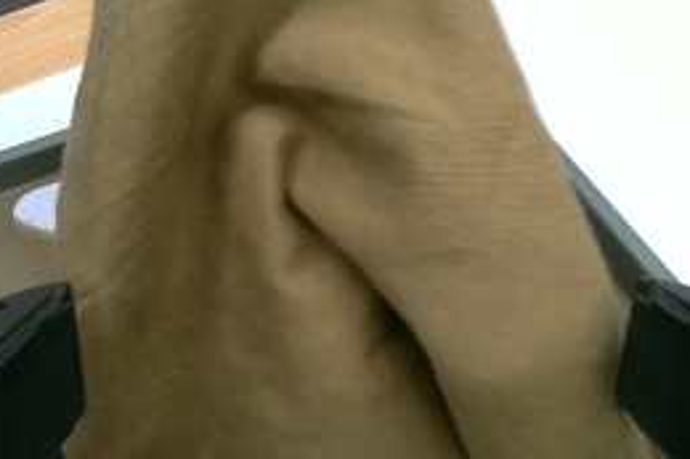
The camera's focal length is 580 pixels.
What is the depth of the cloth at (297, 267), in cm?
9.4
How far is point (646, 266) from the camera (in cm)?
12.6
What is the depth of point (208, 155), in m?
0.107
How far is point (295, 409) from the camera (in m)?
0.107
